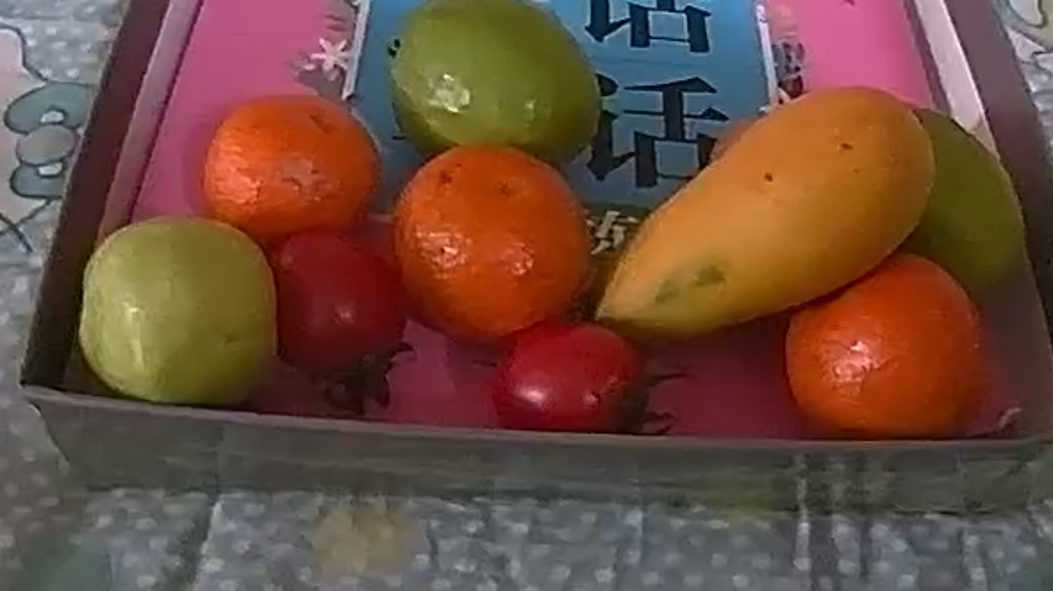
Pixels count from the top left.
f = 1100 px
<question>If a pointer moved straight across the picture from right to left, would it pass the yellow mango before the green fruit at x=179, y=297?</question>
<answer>yes</answer>
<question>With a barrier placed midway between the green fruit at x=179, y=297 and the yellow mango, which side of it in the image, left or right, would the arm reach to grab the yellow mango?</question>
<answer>right</answer>
